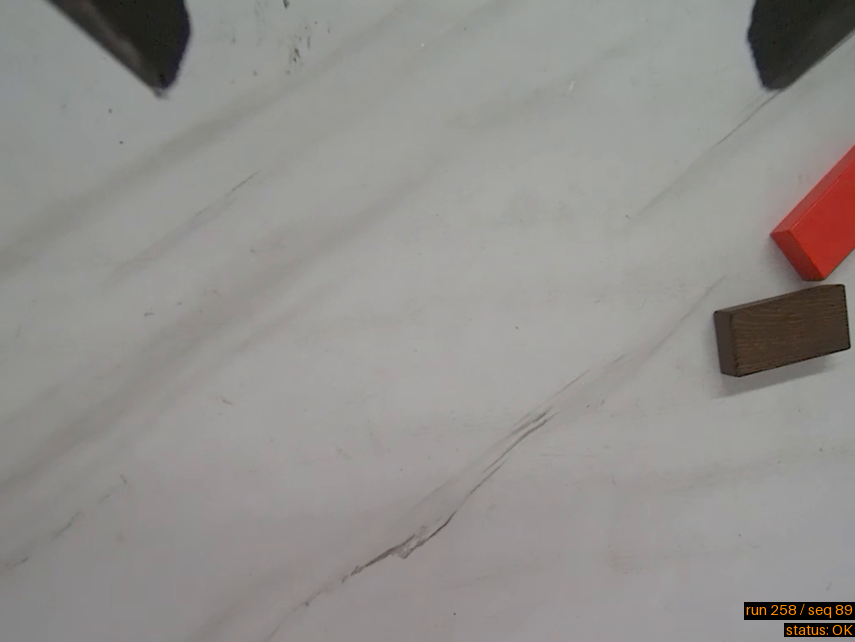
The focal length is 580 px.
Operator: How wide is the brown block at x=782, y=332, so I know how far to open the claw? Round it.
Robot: 3cm
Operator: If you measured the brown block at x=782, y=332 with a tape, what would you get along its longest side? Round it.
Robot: 6cm
